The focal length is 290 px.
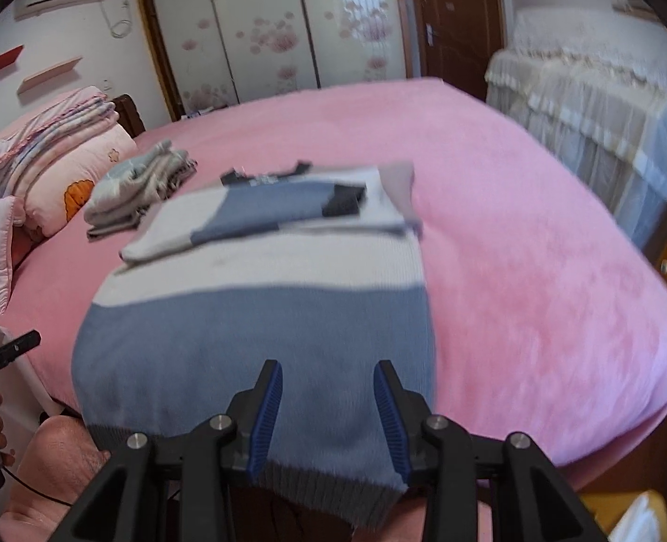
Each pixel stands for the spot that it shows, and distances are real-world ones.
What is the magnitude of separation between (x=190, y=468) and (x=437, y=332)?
0.707 feet

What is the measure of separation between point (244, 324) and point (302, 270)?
0.264ft

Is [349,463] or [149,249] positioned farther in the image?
[149,249]

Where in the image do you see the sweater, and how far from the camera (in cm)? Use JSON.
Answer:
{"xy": [256, 336], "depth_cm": 24.1}

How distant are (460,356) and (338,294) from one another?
4.80 inches

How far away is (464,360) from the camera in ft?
0.675

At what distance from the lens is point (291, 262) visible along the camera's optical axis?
30.3 centimetres

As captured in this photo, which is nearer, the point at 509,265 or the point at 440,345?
the point at 440,345

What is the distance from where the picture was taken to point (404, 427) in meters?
0.072

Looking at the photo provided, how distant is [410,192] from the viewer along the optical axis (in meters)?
0.374

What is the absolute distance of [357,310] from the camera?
24.8 cm

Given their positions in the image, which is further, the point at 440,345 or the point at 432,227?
the point at 432,227

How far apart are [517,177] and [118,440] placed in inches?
26.59

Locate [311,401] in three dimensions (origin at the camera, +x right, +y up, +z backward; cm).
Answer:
(-1.6, -9.9, -20.2)

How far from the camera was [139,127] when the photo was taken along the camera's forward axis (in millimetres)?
1571

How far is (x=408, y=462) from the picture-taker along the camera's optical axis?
60 mm

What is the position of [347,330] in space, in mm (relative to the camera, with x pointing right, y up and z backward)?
(12, -49, -236)

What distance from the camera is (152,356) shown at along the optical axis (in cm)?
24.1
